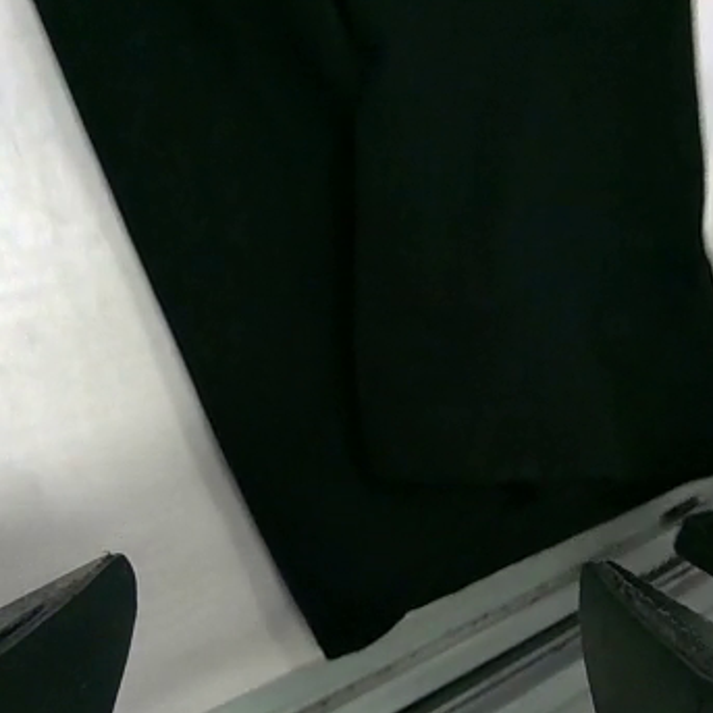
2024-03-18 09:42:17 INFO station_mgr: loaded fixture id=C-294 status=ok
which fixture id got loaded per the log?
C-294

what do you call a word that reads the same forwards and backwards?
It's called a palindrome.

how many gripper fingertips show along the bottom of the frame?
two

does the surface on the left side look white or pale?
yes, it does

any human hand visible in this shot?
No, there's no human hand in view.

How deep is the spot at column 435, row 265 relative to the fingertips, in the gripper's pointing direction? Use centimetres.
11.0

